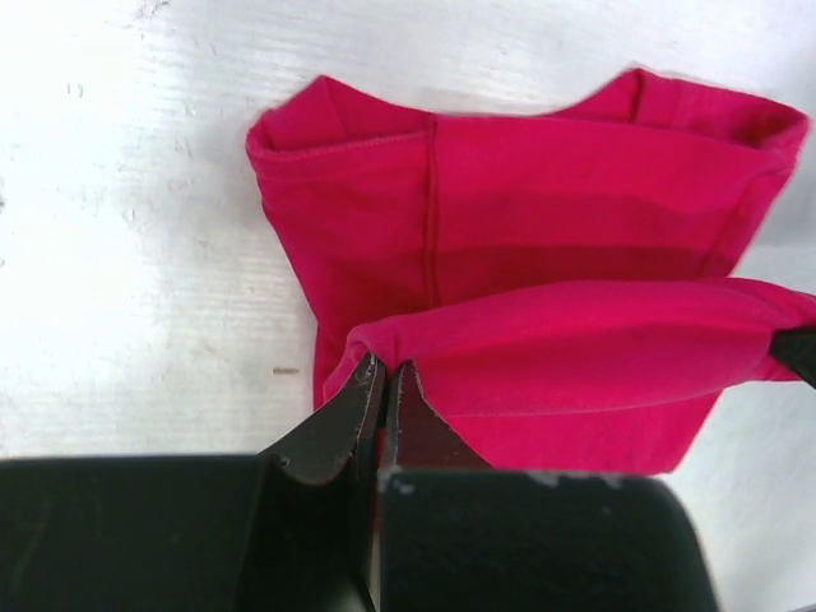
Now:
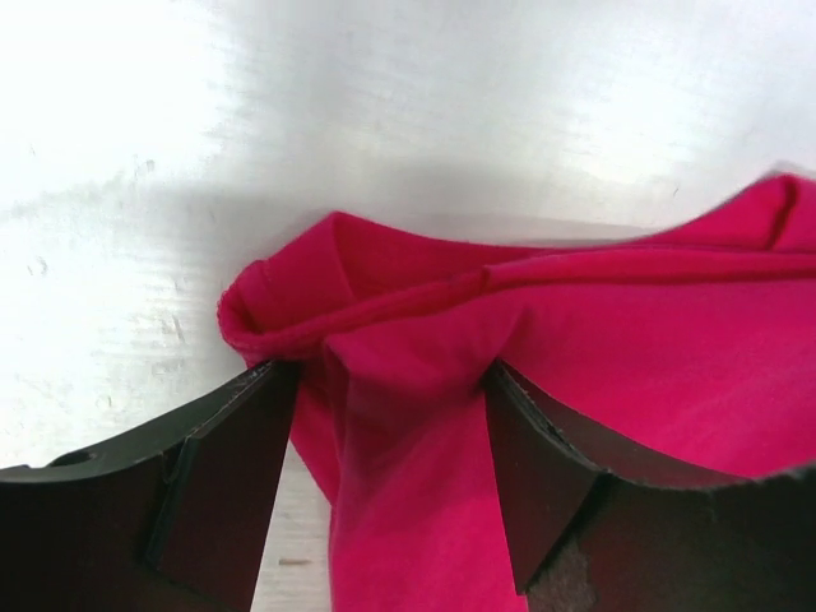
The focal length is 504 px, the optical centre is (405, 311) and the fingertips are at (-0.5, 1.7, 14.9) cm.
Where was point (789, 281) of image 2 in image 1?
[646, 144]
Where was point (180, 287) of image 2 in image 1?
[189, 111]
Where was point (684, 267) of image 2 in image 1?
[571, 126]
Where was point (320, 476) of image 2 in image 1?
[308, 287]
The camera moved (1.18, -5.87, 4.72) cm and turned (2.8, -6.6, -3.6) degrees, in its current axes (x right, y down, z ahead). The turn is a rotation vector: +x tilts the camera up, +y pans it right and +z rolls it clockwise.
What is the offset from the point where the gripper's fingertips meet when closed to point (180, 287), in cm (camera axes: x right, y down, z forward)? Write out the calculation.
In image 1: (189, 111)
Lens distortion: small
Corrected for the turn = (189, 111) rotated by (-2.8, 6.6, 3.6) degrees = (269, 136)
Disparity in y = 136 − 287 = -151 px
Pixels from centre = 136 − 311 = -175 px
Depth = (focal length × move down − pixels from centre × move ahead) ÷ disparity = (504 × (-5.87) − (-175) × 4.72) ÷ (-151) = (-2958.48 − (-826)) ÷ (-151) = -2132.48 ÷ (-151) = 14.1 cm
Right of the camera = (x − centre x) × depth ÷ focal length = (180 − 405) × 14.1 ÷ 504 = -6.3 cm
Down from the camera = (y − centre y) × depth ÷ focal length = (287 − 311) × 14.1 ÷ 504 = -0.7 cm
From the fingertips = (right, down, depth) − fingertips = (-6.3, -0.7, 14.1) − (-0.5, 1.7, 14.9) = (-5.8, -2.4, -0.8) cm
If I closed now, would that point be between the fingertips? no
